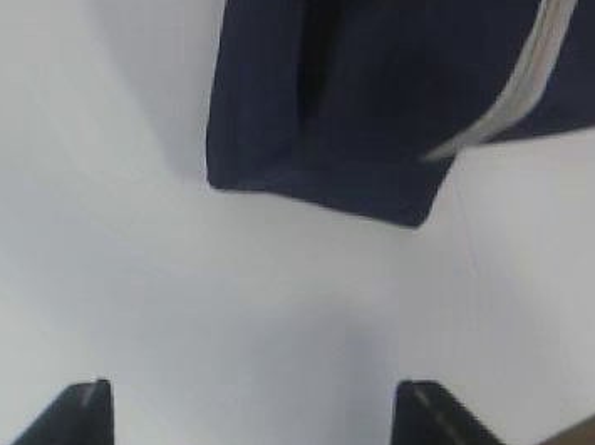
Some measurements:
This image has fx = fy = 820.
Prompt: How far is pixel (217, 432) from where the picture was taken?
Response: It's 42.9 centimeters away.

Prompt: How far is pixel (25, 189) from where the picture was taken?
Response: It's 45.6 centimeters away.

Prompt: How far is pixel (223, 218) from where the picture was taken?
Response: It's 46.5 centimeters away.

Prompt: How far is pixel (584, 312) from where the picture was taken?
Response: It's 48.1 centimeters away.

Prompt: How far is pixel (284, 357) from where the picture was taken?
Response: It's 44.8 centimeters away.

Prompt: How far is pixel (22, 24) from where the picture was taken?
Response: It's 48.8 centimeters away.

